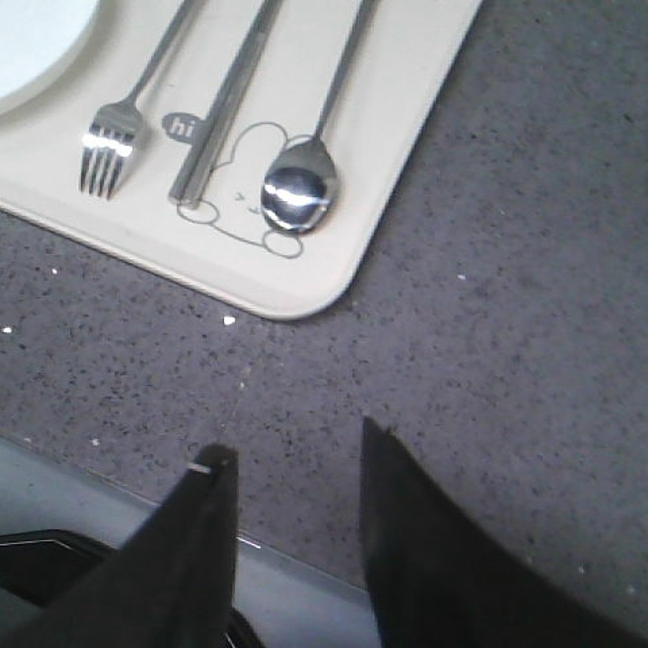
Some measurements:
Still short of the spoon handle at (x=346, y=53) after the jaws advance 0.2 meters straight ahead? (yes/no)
yes
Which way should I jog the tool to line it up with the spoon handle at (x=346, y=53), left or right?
right
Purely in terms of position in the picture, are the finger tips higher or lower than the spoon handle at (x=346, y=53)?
lower
